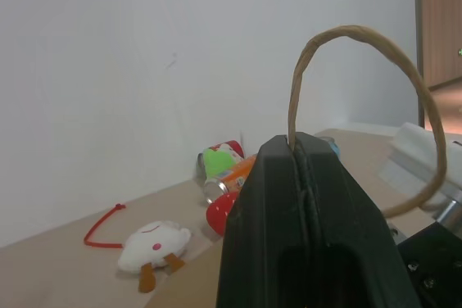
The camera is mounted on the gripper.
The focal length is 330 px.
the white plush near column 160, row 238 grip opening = 0.058 m
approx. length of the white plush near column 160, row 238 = 0.087 m
